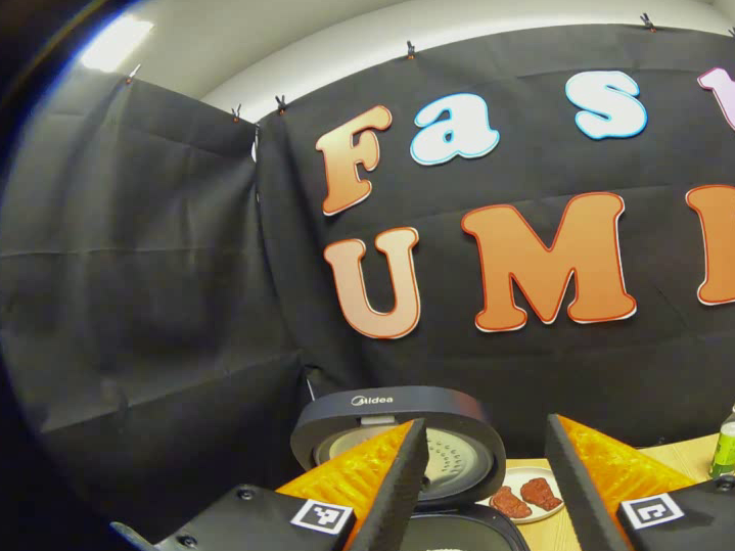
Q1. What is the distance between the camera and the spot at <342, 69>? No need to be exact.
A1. 101 centimetres, roughly.

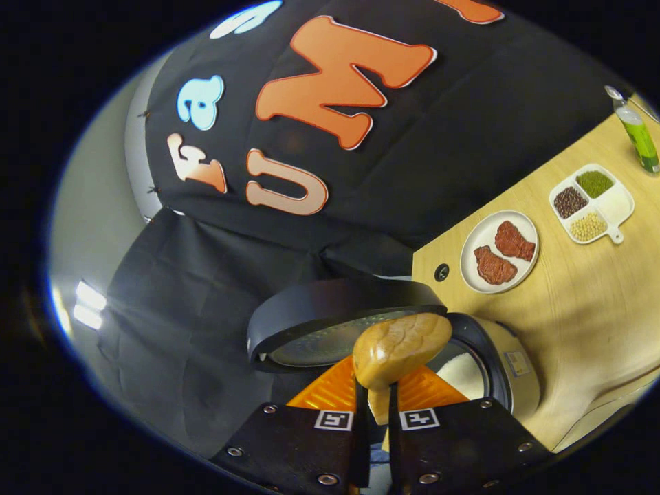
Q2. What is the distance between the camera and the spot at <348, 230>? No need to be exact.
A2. 83 centimetres, roughly.

